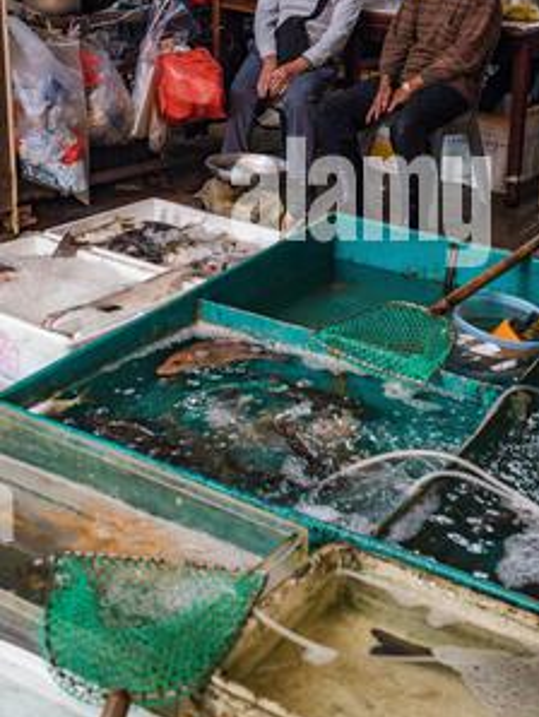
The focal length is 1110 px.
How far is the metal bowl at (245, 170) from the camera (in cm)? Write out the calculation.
Endpoints: (206, 168), (285, 165)
Real size ≈ 34.4 cm
Apparent size = √((285 - 206)² + (168 - 165)²) = 79 px
Distance from the camera = focal length × real size / apparent size = 1110 × 34.4 / 79 = 483.3 cm
